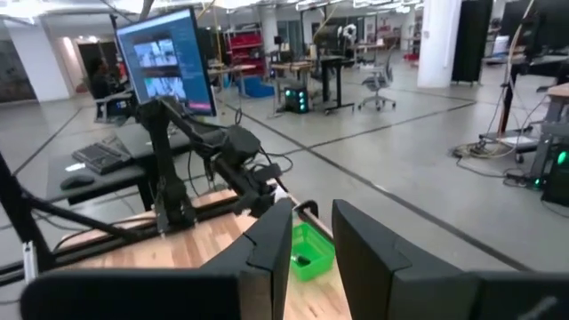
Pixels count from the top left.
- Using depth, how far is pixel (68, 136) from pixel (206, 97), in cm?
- Around 462.5 cm.
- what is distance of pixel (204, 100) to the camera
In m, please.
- Around 1.203 m.
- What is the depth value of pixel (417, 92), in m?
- Around 5.843 m.
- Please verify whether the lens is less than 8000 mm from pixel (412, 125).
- Yes.
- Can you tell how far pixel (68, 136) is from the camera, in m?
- Around 4.573 m.
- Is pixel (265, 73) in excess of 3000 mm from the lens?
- Yes.
